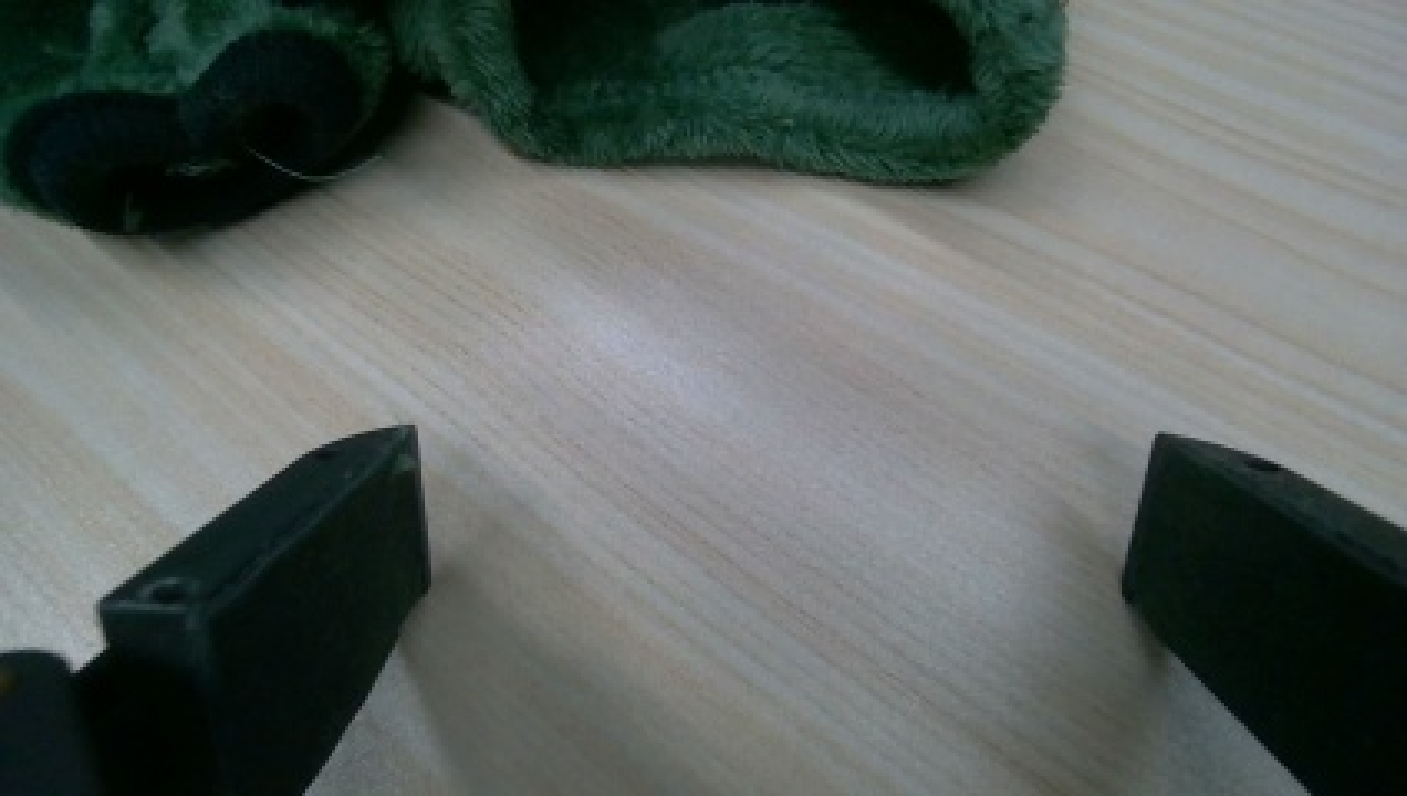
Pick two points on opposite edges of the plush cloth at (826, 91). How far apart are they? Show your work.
Real size: about 10.2 cm
Endpoints: (449, 91), (1056, 91)
Size in the image = 1056 - 449 = 607 px
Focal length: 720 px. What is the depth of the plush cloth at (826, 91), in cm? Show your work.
Distance from the camera = focal length * real size / size in the image = 720 * 10.2 / 607 = 12.1 cm
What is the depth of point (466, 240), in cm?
12.5
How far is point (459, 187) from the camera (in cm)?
13.0
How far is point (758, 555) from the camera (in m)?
0.10
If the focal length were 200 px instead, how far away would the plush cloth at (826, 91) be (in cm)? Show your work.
Distance from the camera = focal length * real size / size in the image = 200 * 10.2 / 607 = 3.4 cm
